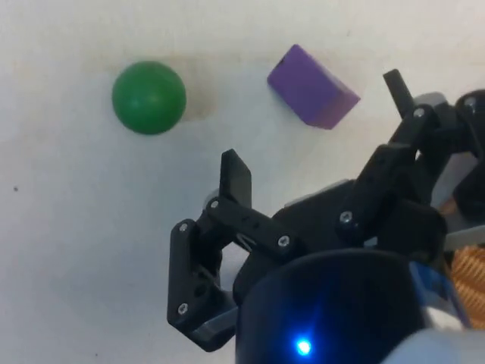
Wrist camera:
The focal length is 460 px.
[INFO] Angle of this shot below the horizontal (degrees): 59
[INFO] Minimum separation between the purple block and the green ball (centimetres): 5.2
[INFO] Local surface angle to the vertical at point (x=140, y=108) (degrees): 83
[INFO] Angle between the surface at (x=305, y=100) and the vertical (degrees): 45
